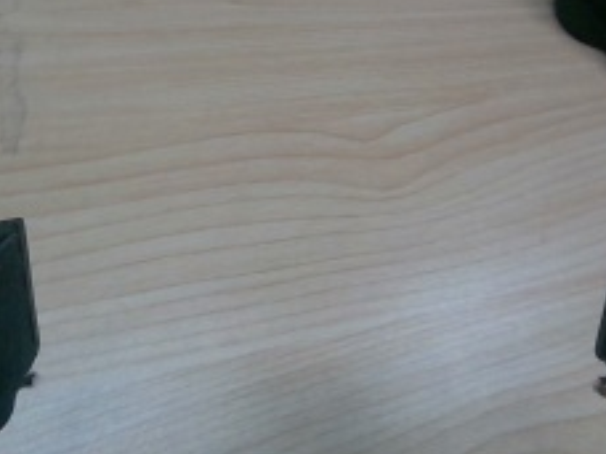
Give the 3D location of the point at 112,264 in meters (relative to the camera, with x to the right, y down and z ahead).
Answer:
(-0.053, 0.010, 0.158)

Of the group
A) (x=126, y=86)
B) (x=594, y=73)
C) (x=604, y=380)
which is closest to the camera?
(x=604, y=380)

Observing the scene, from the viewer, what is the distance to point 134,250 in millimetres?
162

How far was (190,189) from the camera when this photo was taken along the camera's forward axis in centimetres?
18.2

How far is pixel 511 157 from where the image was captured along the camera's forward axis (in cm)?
21.4

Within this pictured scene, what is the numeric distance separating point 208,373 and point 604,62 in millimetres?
237

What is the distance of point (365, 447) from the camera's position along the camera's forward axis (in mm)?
133

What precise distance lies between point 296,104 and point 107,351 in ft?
0.40

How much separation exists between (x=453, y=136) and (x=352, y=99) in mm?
41

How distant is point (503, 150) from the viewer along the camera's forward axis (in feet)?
0.71

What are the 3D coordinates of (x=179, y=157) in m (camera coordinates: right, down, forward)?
(-0.042, -0.023, 0.191)

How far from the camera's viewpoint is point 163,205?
0.575 ft

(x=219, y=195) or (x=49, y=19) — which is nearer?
(x=219, y=195)

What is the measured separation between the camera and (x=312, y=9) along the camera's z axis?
0.28m

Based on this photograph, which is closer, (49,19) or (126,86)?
(126,86)

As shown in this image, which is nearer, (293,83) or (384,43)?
(293,83)

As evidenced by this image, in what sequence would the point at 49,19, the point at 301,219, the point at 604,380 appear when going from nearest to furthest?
the point at 604,380, the point at 301,219, the point at 49,19

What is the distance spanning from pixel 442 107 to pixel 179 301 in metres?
0.14

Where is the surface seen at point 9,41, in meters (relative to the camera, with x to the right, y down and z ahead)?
(-0.120, -0.076, 0.226)

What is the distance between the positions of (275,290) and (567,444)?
0.263 ft

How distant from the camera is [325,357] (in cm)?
14.8

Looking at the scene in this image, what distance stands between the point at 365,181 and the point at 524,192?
55 mm

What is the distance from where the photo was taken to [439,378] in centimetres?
14.8
